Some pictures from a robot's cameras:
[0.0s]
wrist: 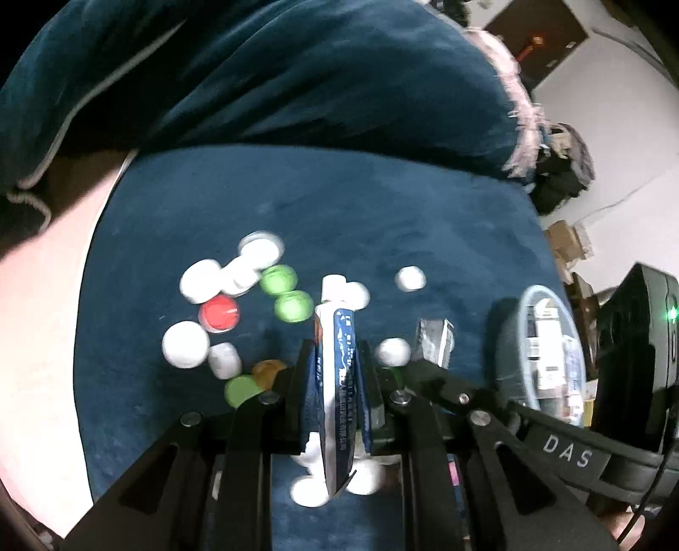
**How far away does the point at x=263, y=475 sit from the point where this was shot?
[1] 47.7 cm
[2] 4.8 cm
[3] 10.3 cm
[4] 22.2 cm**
2

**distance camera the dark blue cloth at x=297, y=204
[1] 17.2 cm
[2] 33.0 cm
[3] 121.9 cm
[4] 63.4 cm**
2

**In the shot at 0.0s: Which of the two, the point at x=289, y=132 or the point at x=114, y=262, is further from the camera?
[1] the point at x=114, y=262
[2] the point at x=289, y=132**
2

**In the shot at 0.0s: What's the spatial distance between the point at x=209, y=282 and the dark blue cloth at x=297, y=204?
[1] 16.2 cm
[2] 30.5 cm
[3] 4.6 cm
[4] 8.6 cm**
1

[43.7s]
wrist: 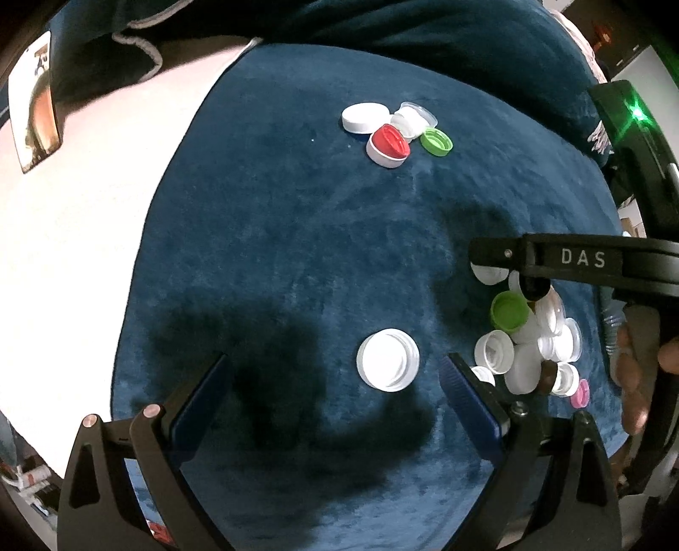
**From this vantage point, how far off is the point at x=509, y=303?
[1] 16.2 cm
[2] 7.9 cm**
1

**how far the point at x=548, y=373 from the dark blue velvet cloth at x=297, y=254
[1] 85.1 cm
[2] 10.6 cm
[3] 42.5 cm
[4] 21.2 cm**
4

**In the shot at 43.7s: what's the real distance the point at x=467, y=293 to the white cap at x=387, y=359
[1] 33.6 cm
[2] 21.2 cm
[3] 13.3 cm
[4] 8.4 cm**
4

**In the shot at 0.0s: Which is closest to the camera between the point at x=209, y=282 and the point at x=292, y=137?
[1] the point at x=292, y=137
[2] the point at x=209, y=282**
2

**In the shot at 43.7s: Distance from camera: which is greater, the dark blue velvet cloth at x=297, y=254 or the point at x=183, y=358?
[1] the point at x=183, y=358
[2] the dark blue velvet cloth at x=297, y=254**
2

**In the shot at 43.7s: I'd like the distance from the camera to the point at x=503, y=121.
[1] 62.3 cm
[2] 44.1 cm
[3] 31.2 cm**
3

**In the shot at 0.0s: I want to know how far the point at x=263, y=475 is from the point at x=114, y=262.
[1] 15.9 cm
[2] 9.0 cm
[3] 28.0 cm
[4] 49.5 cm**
3

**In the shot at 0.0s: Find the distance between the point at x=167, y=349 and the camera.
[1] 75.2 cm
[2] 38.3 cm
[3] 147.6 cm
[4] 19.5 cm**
4

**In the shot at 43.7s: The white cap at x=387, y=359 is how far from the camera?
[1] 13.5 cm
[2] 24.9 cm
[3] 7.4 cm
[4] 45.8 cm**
1

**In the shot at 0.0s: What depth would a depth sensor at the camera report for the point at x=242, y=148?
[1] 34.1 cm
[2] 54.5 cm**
1

